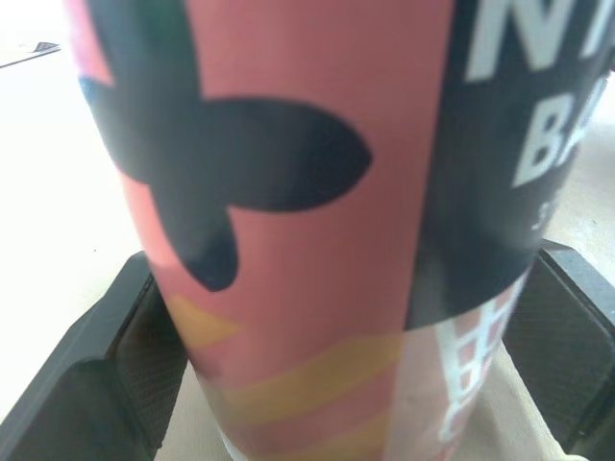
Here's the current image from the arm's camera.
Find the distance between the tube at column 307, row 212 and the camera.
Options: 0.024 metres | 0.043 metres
0.043 metres
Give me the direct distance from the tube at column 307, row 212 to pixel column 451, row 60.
0.021 metres
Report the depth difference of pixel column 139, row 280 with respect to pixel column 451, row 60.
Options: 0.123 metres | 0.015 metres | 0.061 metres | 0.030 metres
0.030 metres
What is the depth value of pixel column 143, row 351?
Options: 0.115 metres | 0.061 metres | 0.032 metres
0.061 metres
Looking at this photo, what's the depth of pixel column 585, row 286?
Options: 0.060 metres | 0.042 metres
0.060 metres
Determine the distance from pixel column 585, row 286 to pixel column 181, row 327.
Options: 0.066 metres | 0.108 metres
0.066 metres
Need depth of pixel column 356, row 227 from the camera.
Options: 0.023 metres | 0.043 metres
0.043 metres
